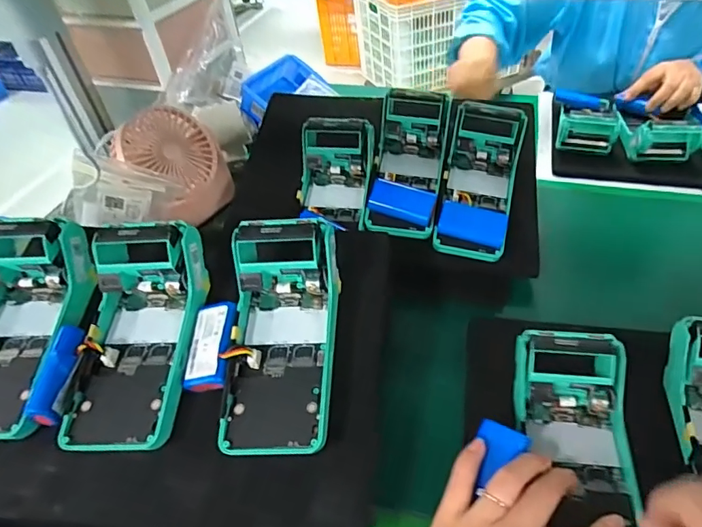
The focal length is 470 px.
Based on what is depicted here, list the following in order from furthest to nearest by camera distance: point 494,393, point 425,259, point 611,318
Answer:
point 611,318 > point 425,259 > point 494,393

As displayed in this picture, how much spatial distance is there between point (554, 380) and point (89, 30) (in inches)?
29.55

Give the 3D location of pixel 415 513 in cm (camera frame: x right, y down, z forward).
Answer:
(4.8, 18.6, 34.6)

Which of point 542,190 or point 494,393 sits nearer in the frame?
point 494,393

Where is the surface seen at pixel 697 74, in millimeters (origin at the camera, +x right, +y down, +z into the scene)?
(509, -277, 646)

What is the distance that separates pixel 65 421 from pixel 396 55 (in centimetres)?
183.4

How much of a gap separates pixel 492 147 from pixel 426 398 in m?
0.278

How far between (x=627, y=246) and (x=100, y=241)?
83.4 centimetres

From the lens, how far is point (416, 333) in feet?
1.536

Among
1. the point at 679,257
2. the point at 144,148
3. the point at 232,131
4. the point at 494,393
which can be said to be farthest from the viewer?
the point at 679,257

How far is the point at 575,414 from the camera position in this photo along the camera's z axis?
0.360 metres

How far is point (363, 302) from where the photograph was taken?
38.4 centimetres

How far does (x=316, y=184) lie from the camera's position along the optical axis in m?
0.538

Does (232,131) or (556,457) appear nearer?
(556,457)

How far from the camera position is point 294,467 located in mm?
334

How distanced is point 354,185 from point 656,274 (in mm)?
608

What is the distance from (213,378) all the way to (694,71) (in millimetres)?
763

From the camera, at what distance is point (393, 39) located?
1.832 m

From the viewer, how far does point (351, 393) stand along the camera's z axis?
363 mm

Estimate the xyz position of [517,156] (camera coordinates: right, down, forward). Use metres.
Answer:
(0.184, -0.117, 0.501)

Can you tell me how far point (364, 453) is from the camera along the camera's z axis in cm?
34.9

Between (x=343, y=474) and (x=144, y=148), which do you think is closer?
(x=343, y=474)

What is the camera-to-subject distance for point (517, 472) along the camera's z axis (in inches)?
11.93
